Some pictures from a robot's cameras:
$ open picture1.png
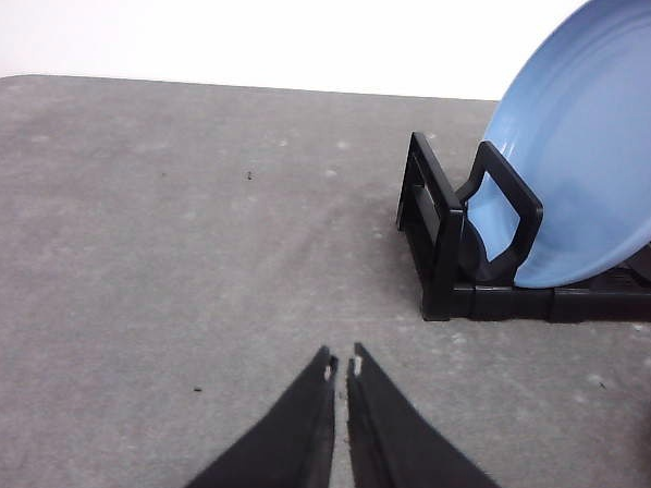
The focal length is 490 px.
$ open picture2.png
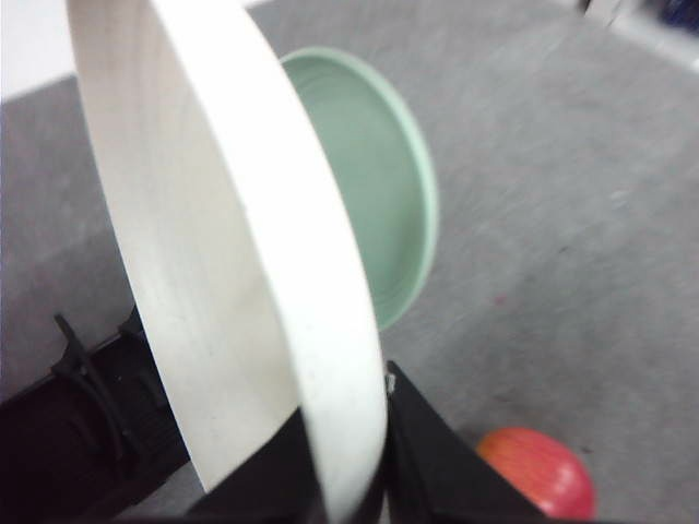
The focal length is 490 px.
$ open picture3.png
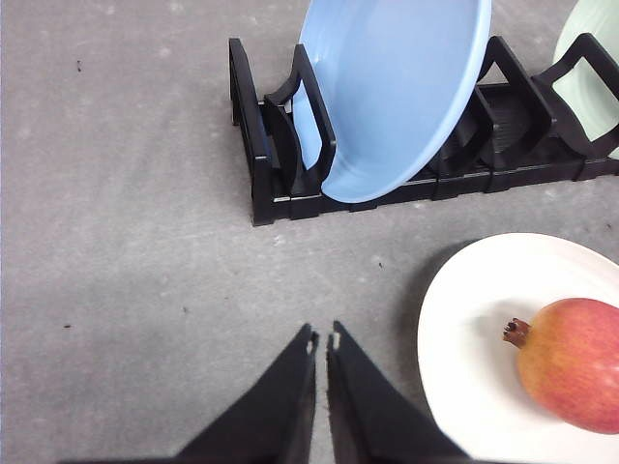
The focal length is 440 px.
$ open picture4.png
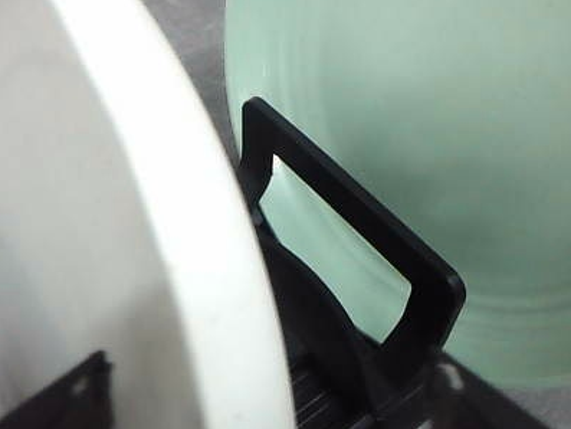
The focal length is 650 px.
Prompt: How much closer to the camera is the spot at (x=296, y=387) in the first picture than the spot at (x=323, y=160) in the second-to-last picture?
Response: 21.4 centimetres

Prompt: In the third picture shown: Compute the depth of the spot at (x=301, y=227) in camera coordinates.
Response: 35.0 centimetres

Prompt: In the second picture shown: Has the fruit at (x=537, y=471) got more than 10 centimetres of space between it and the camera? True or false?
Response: true

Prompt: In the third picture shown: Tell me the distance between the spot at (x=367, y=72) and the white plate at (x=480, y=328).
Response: 20.9 centimetres

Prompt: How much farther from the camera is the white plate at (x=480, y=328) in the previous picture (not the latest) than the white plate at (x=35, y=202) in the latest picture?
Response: 14.8 centimetres

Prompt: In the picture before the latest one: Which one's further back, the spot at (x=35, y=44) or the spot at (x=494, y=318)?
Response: the spot at (x=35, y=44)

